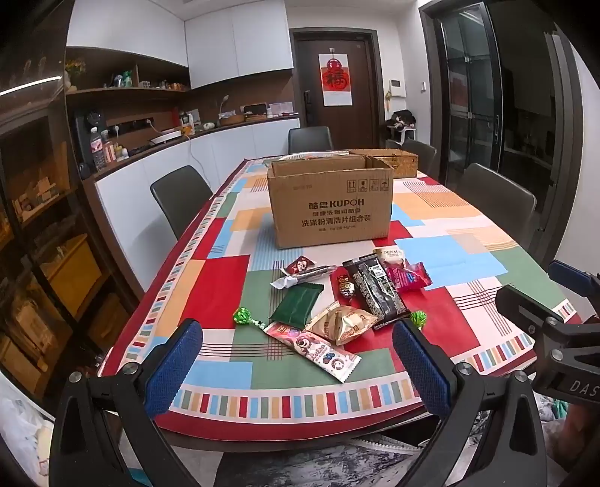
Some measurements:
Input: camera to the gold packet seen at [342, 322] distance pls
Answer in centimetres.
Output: ~25.6 cm.
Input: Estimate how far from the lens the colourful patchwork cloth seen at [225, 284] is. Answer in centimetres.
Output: ~39.4 cm.
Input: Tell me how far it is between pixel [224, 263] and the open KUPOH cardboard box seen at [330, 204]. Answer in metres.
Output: ~0.236 m.
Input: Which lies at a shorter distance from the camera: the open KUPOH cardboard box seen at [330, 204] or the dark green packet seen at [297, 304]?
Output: The dark green packet.
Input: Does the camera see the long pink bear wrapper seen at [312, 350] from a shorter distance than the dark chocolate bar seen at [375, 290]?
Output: Yes.
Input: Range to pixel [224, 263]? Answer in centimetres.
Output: ~44.4 cm.
